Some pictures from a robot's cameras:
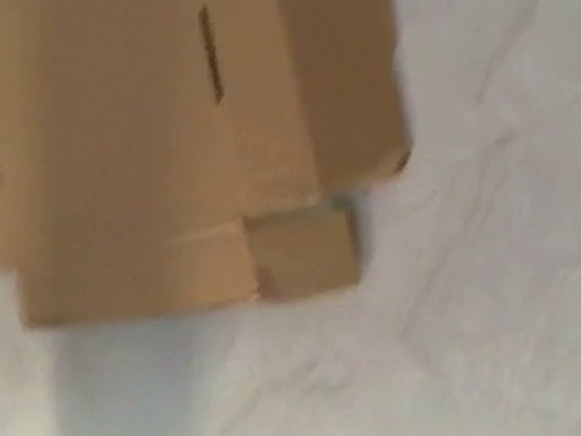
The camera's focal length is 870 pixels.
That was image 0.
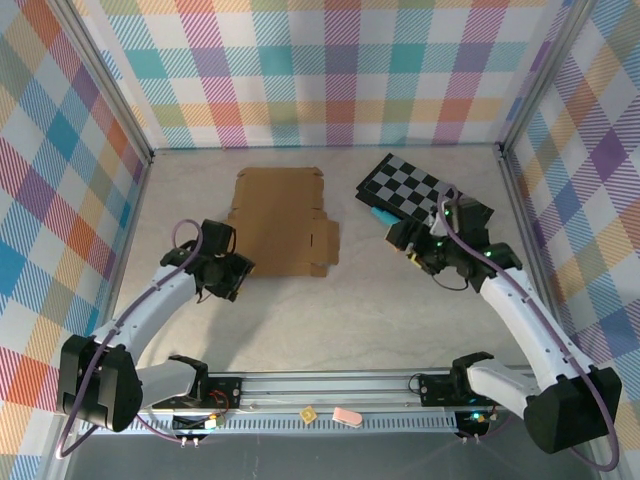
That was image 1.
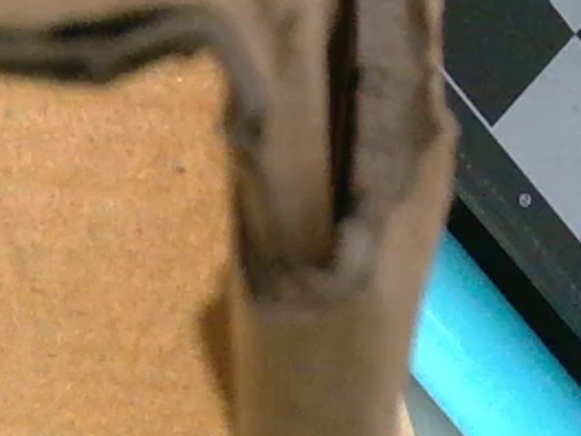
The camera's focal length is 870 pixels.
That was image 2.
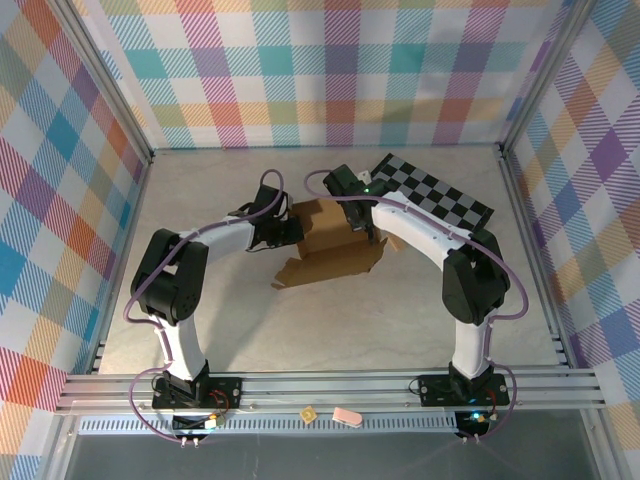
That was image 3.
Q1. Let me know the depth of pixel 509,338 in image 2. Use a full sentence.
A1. Looking through the camera, pixel 509,338 in image 2 is about 22.8 centimeters away.

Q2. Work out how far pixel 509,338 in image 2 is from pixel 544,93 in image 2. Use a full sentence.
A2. The straight-line distance between pixel 509,338 in image 2 and pixel 544,93 in image 2 is 6.5 centimeters.

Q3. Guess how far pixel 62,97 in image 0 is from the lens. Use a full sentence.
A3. The estimated depth of pixel 62,97 in image 0 from the camera is 44.8 centimeters.

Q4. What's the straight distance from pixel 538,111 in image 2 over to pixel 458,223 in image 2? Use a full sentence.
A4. The straight-line distance between pixel 538,111 in image 2 and pixel 458,223 in image 2 is 3.7 centimeters.

